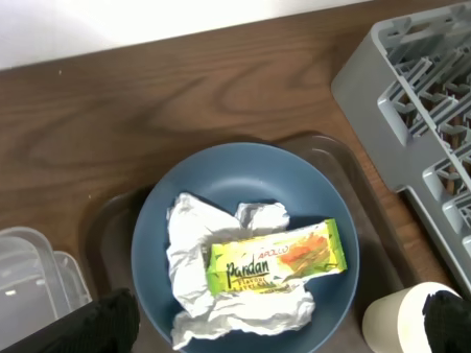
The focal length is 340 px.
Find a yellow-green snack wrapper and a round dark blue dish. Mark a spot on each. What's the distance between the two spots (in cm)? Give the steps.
Yellow-green snack wrapper: pixel (261, 264), depth ≈ 31.8 cm
Round dark blue dish: pixel (238, 172), depth ≈ 34.6 cm
Difference in the image plane ≈ 9.1 cm
Depth difference = 34.6 − 31.8 = 2.8 cm
Distance = √(difference in the image plane² + depth difference²) = √(9.1² + 2.8²) = 9.5 cm
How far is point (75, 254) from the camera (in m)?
0.30
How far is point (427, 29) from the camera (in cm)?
43.3
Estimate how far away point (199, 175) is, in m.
0.33
